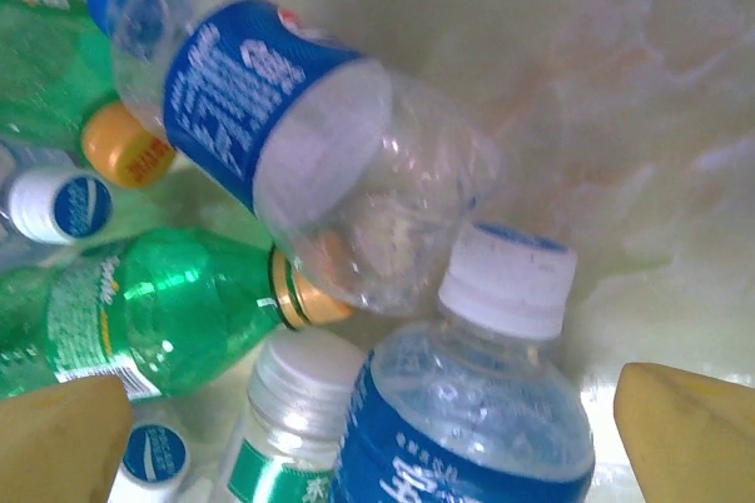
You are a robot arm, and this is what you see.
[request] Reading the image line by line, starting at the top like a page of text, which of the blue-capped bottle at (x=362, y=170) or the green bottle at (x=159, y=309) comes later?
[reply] the green bottle
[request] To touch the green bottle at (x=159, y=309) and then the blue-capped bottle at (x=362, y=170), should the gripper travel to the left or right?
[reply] right
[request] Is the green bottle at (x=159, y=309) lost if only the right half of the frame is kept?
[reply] yes
